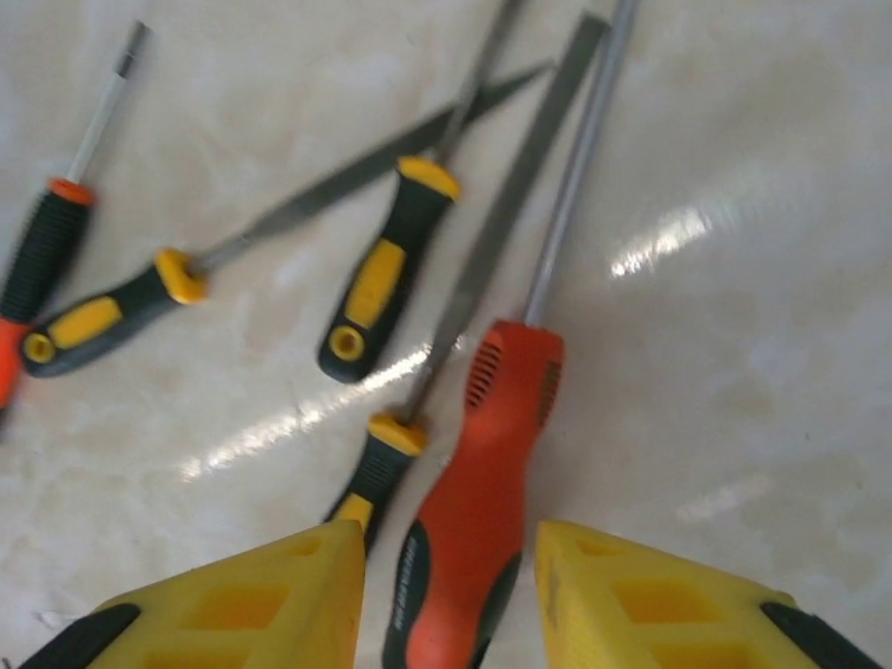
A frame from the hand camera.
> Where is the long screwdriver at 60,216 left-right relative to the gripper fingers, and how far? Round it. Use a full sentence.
The left-right offset of the long screwdriver at 60,216 with respect to the end effector is 11 centimeters to the left.
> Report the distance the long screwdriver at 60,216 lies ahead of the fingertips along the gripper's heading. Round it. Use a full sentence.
Ignoring sideways offset, the long screwdriver at 60,216 is ahead of the fingertips along the gripper's axis by 9 centimeters.
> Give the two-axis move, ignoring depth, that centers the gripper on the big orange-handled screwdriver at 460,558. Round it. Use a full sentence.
The sideways and vertical offset from the gripper's axis to the big orange-handled screwdriver at 460,558 is 0 centimeters to the right and 3 centimeters down.
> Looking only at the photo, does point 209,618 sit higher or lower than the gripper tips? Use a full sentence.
Point 209,618 is lower in the photo.
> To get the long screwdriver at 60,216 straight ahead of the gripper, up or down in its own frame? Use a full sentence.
In the end effector's frame, pointing straight at the long screwdriver at 60,216 requires the gripper to move up.
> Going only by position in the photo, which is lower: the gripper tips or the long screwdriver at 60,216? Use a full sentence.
In the photo, the gripper tips appear lower than the long screwdriver at 60,216.
